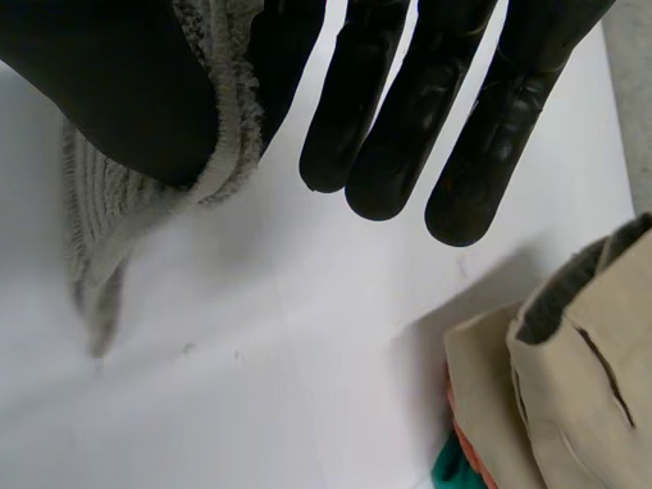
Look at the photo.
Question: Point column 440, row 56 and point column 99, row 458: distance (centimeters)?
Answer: I'd say 17.9 centimeters.

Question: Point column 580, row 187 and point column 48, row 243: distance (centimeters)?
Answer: I'd say 49.1 centimeters.

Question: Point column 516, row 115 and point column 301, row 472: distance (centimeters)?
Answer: I'd say 20.1 centimeters.

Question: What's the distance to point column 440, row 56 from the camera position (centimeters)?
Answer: Roughly 12.1 centimeters from the viewpoint.

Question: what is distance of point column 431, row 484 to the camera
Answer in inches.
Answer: It's 12.3 inches away.

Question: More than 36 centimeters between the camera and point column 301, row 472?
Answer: no

